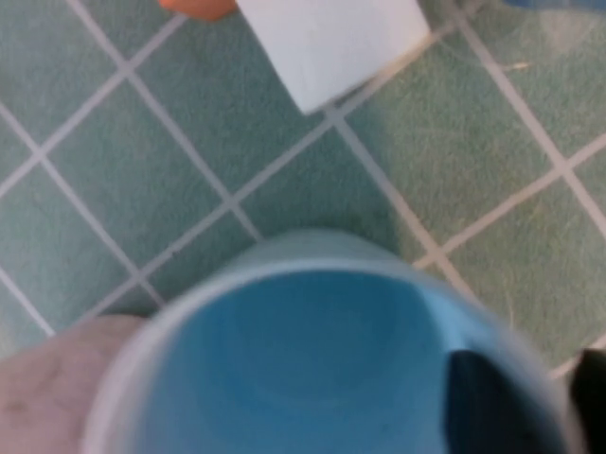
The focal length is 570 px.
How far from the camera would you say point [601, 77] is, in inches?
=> It's about 5.9 in away.
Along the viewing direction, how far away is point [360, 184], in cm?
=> Roughly 16.4 cm.
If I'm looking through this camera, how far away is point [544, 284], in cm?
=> Maybe 16.3 cm.
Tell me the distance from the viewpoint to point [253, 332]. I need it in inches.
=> It's about 6.9 in away.
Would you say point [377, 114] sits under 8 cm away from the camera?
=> no
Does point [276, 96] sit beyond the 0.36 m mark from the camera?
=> no
